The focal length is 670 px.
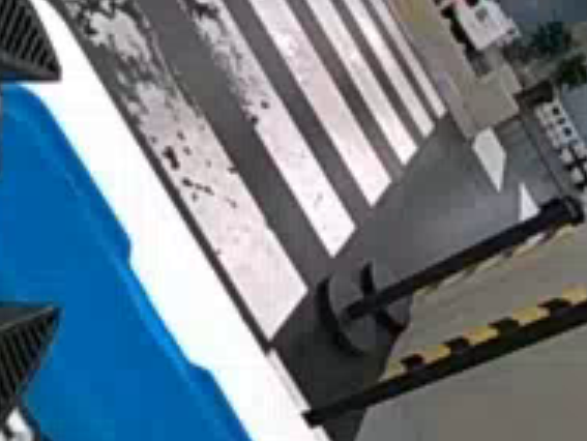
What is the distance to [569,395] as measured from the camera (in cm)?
239.2

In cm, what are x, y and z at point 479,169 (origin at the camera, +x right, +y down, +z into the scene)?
(176.7, -49.4, 642.4)

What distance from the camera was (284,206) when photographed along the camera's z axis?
2.560m

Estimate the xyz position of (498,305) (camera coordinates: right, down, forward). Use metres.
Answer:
(0.783, 0.325, 2.607)

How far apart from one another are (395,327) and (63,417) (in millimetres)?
2610

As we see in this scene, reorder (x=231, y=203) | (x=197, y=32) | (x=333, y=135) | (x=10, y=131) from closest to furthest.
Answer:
1. (x=10, y=131)
2. (x=231, y=203)
3. (x=197, y=32)
4. (x=333, y=135)

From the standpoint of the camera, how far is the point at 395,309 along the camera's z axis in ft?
10.003

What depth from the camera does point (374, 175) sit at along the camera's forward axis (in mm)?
3647

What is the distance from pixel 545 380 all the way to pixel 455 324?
0.396m

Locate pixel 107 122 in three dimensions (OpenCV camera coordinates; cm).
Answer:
(-15.7, -8.3, 56.0)

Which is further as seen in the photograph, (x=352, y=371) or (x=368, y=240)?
(x=368, y=240)

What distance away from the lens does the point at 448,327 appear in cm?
268.6

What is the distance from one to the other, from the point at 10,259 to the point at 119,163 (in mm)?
168

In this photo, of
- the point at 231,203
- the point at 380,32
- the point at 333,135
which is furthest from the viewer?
the point at 380,32

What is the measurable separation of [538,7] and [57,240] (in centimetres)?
1306.8

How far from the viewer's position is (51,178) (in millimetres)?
383

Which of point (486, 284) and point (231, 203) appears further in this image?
point (486, 284)

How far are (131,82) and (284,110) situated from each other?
40.81 inches

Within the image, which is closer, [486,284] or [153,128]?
[153,128]

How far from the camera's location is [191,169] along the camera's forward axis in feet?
6.955

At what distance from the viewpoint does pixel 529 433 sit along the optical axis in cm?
248.2

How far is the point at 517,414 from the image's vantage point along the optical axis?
2.477 metres

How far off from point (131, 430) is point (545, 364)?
224.3 centimetres
